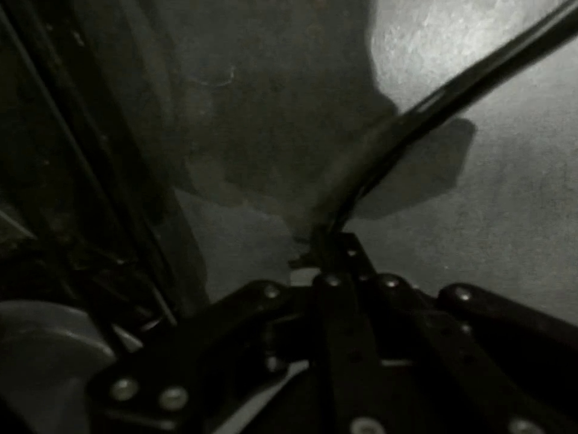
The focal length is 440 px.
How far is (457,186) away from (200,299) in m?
0.130

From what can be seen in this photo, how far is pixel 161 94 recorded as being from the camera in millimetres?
163

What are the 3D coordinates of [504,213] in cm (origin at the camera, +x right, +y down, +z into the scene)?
(8.5, -0.1, 18.2)

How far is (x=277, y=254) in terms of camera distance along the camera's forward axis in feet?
0.661

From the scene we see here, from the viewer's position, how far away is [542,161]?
0.169 meters

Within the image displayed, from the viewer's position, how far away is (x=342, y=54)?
151mm

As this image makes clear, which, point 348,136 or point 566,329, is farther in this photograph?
point 348,136

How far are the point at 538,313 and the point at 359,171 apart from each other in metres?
0.081

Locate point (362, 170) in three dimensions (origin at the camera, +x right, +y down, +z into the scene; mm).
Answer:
(28, -18, 175)

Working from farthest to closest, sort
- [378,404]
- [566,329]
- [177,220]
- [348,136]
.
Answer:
[177,220] → [348,136] → [566,329] → [378,404]

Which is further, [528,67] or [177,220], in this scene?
[177,220]

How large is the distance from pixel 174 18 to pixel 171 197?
7.2 centimetres

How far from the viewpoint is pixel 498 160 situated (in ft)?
0.555

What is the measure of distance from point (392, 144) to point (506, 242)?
6.6 centimetres

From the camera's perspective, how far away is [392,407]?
76mm

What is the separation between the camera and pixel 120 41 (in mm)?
153

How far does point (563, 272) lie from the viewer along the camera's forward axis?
0.195 metres

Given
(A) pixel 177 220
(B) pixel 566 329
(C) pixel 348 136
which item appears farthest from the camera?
(A) pixel 177 220

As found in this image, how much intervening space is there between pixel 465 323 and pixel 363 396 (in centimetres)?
5.2

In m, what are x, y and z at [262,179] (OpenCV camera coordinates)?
(-0.011, -0.015, 0.180)

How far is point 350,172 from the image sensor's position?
0.578ft

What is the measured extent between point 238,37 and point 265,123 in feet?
0.106

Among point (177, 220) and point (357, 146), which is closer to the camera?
point (357, 146)
